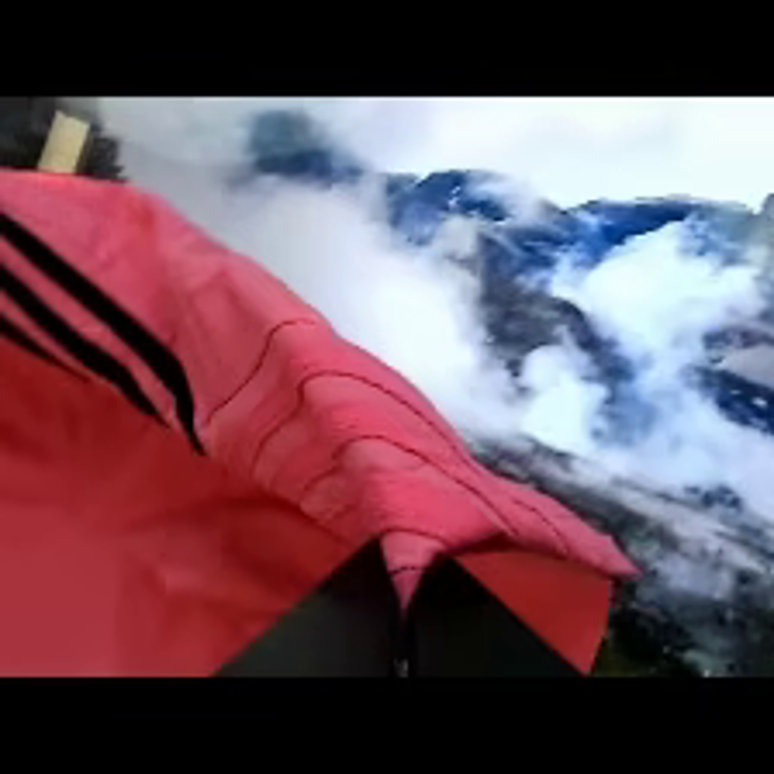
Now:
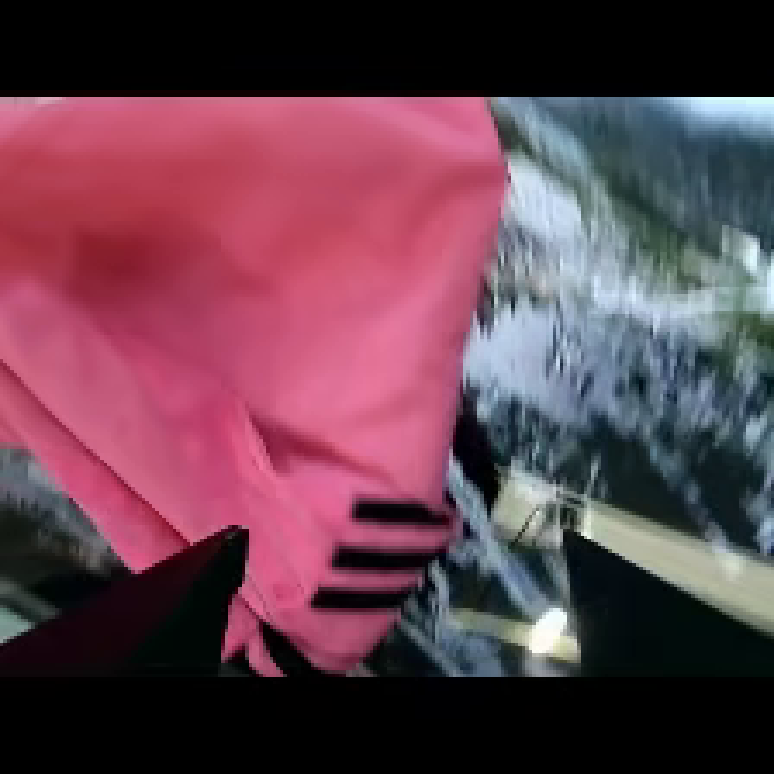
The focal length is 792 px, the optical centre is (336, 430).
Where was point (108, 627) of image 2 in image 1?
on the gripper
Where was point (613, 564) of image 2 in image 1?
on the gripper
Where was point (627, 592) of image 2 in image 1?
on the gripper
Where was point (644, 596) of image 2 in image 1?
on the gripper
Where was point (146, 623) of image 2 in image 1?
on the gripper
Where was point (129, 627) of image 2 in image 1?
on the gripper
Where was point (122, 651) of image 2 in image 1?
on the gripper
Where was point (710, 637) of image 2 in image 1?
on the gripper
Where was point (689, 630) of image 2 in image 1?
on the gripper
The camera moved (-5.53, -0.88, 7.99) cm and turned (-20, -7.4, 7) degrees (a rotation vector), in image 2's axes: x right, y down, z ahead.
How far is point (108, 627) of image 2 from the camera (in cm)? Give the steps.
Match in image 1: it moves with the camera, so can't triangulate
Estimated depth ≈ 11.6 cm
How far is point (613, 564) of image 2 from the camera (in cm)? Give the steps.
Match in image 1: it moves with the camera, so can't triangulate
Estimated depth ≈ 14.3 cm
